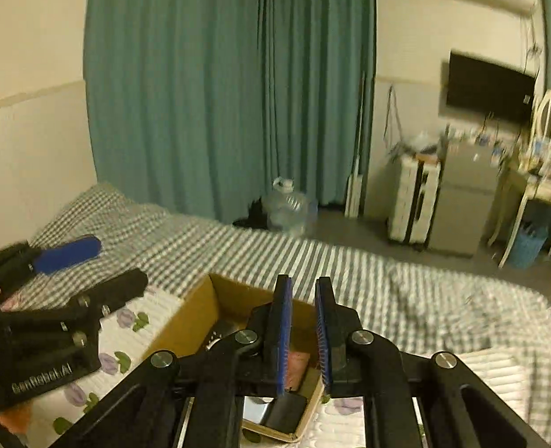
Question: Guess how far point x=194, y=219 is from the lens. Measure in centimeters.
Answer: about 76.8 centimeters

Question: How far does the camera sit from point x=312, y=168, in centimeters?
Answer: about 234.6 centimeters

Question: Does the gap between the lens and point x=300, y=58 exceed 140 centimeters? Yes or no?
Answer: yes

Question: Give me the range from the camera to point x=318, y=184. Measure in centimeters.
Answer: about 239.2 centimeters

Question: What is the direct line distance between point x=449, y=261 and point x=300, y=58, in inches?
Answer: about 77.9 inches

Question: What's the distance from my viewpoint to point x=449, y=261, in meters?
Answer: about 1.634 meters

